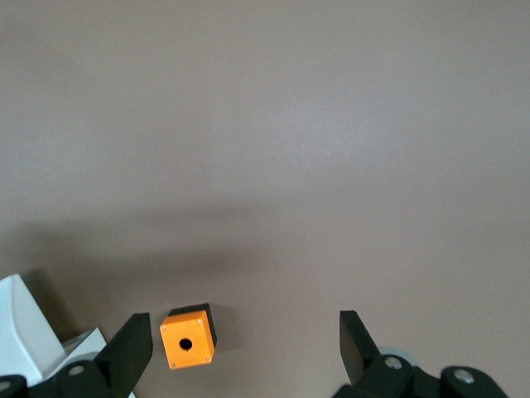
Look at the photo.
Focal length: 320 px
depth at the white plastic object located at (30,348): 45.4cm.
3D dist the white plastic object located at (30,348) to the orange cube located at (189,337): 22.2cm.
